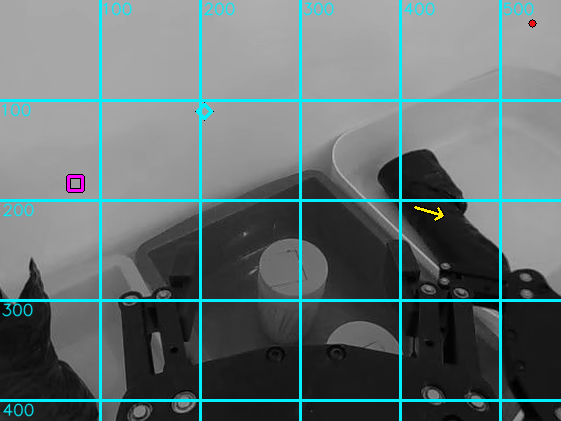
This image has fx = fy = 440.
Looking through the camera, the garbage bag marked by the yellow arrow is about forty-one centimetres away.
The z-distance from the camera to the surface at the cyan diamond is thirty-two centimetres.
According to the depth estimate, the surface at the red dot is fifty-one centimetres from the camera.
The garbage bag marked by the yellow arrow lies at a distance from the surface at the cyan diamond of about twenty-four centimetres.
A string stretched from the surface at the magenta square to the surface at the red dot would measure fifty-three centimetres.
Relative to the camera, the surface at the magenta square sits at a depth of thirty centimetres.
